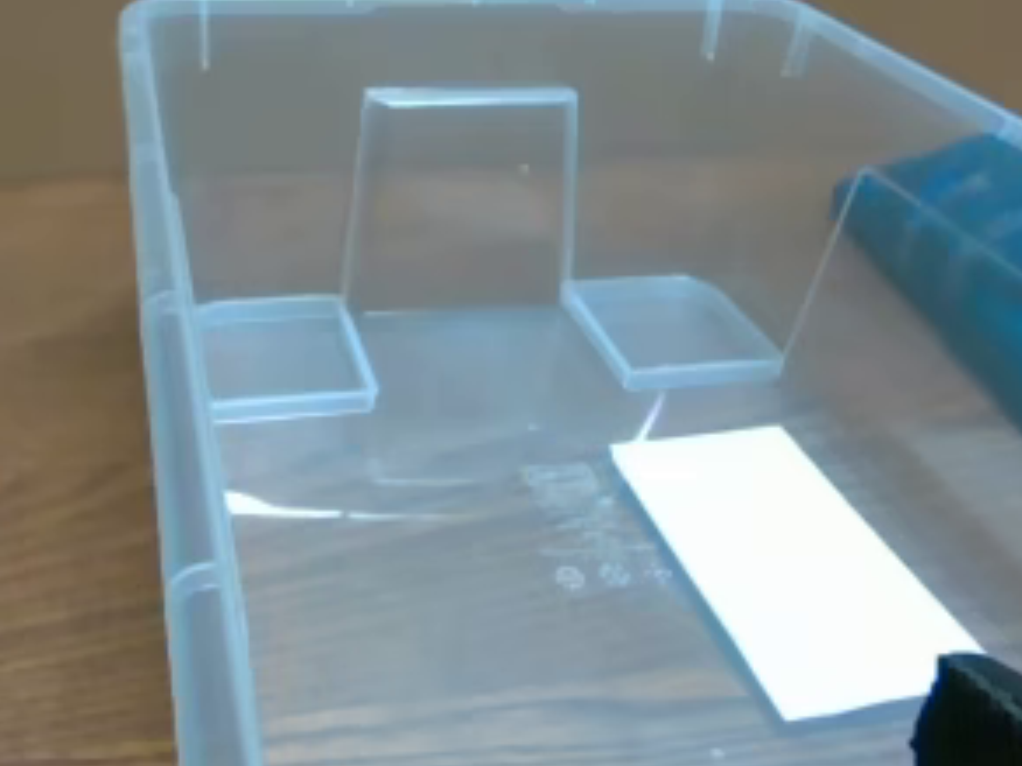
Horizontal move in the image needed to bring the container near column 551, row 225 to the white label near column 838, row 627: right.
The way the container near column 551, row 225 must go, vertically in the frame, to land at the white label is down.
